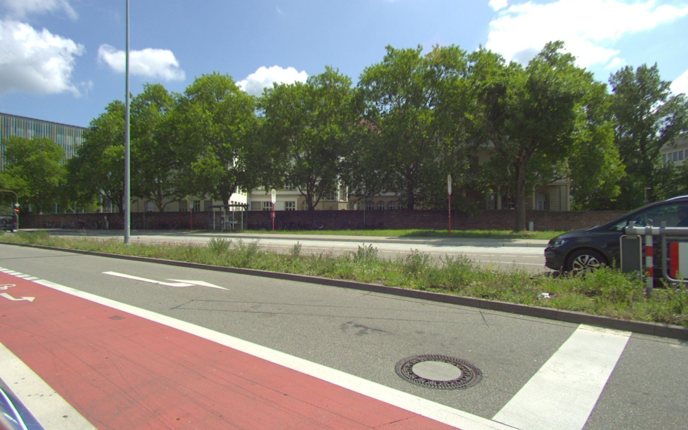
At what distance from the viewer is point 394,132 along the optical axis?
35496mm

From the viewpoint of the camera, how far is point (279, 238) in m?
27.6

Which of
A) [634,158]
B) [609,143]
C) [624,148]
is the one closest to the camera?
[609,143]

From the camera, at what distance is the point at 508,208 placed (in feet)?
171

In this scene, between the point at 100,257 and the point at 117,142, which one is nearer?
the point at 100,257

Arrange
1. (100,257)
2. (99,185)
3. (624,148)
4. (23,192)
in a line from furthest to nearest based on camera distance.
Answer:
(624,148) > (23,192) > (99,185) > (100,257)

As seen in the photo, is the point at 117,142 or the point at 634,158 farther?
the point at 634,158

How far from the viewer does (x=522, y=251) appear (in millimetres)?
16159

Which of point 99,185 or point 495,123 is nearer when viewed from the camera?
point 495,123

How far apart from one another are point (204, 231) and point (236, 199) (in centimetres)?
2746

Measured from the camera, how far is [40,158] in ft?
205

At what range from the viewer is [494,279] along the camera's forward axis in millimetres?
6978

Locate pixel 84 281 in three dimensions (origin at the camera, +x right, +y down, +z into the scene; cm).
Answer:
(-587, 147, 867)

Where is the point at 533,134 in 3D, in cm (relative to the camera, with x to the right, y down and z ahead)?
(1081, -449, 2312)

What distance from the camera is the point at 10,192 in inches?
2335

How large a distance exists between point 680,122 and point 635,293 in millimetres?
62180

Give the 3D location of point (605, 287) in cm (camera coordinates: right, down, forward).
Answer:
(413, 111, 645)

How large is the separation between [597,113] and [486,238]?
85.4ft

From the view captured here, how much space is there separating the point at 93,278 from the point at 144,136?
4299 cm

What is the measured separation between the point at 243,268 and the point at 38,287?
4.26 meters

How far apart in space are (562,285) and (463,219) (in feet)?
121

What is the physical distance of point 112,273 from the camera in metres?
9.89

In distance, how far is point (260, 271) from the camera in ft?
29.6
